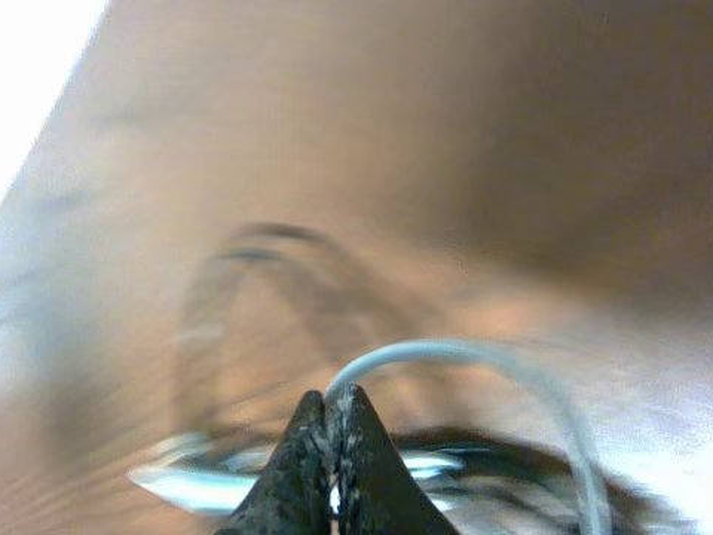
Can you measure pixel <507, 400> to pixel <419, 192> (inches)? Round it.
Looks like 3 in.
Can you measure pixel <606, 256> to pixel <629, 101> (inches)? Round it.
Looks like 2 in.
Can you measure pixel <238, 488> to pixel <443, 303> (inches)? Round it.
Looks like 6 in.
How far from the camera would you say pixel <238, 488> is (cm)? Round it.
It's about 23 cm away.
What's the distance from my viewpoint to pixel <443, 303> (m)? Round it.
About 0.18 m from the camera.
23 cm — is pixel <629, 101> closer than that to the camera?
Yes
